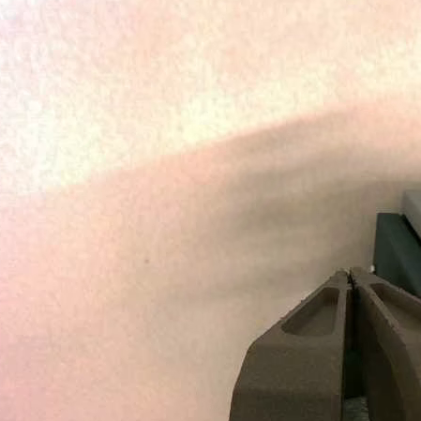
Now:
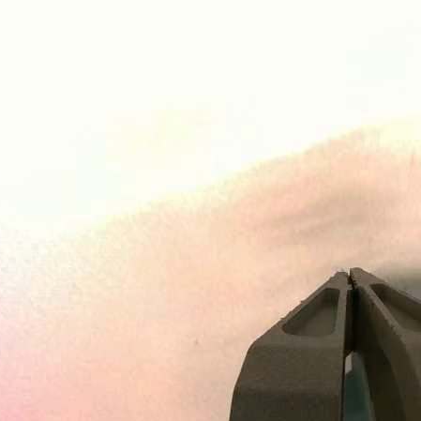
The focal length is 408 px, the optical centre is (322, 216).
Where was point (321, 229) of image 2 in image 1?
[340, 100]
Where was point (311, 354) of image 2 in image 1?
on the gripper
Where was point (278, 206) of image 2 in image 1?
[276, 57]
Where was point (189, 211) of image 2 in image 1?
[131, 55]
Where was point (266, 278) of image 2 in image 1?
[252, 172]
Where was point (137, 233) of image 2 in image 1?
[47, 87]
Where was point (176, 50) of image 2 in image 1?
out of view
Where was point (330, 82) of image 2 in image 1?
out of view
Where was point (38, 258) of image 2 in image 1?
out of view
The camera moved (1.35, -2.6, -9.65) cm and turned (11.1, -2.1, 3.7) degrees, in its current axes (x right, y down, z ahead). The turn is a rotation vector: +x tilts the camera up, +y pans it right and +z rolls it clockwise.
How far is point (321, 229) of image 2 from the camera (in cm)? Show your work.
Match in image 1: (340, 100)
Lens distortion: small
With the camera's turn undone = (340, 100) rotated by (-11.1, 2.1, -3.7) degrees = (349, 180)
Shift in y = 180 − 229 = -49 px
Pixels from centre = 180 − 216 = -36 px
Depth = (focal length × move down − pixels from centre × move ahead) / shift = (408 × (-2.6) − (-36) × (-9.65)) / (-49) = (-1060.8 − 347.4) / (-49) = -1408.2 / (-49) = 28.7 cm
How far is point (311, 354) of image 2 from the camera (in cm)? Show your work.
Match in image 1: it moves with the camera, so can't triangulate
Depth ≈ 8.0 cm
